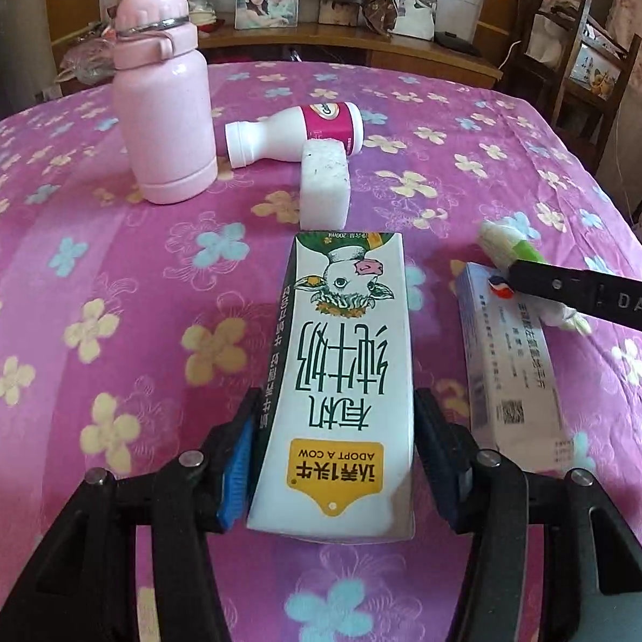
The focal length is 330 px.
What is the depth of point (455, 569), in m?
0.109
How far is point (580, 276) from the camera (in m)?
0.129
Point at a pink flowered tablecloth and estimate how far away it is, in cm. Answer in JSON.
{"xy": [67, 318], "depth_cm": 15.8}
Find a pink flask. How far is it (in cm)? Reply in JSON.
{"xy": [164, 119], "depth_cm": 16.5}
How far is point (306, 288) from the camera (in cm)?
12.0
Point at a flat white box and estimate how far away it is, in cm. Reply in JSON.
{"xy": [509, 372], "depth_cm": 14.8}
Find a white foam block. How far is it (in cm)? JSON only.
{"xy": [326, 189], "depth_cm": 18.8}
